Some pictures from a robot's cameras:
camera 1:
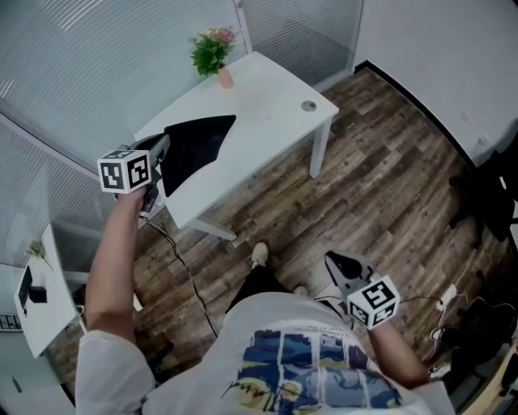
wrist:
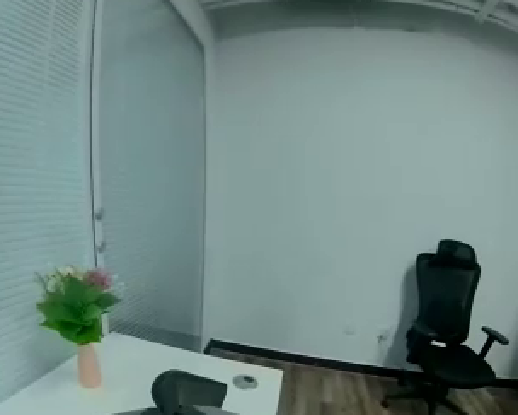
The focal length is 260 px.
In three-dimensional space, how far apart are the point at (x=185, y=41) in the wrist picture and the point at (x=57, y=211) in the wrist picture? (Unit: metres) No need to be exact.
1.4 metres

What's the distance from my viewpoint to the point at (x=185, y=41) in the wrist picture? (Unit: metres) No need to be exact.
1.6 metres

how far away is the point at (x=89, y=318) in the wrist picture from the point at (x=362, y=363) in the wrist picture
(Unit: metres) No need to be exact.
2.2 metres

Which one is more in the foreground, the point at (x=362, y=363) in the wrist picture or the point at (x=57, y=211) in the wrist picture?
The point at (x=57, y=211) in the wrist picture

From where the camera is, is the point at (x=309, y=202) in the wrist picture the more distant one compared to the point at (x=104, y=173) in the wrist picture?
Yes

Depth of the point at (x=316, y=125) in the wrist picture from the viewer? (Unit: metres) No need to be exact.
2.0 metres

